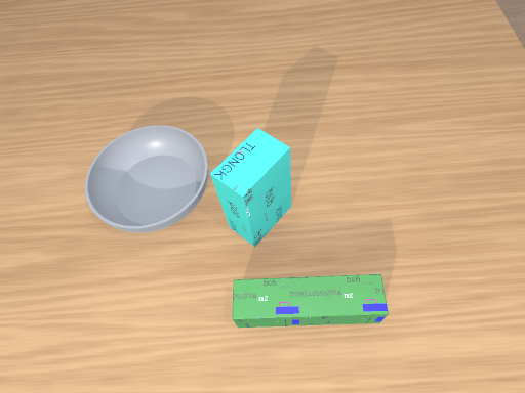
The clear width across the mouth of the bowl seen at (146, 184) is 11.5 cm.
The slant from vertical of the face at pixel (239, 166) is 90°.
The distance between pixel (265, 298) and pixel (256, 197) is 8.0 cm.
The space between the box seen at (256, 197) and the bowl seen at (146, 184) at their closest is 3.1 cm.
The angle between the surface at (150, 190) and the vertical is 90°.
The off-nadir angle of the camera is 30°.
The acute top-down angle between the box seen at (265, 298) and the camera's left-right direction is 1°.
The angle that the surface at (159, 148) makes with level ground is 44°.
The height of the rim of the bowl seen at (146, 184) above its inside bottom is 2.9 cm.
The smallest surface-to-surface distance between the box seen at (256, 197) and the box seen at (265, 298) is 4.1 cm.
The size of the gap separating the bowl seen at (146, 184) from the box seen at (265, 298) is 8.1 cm.
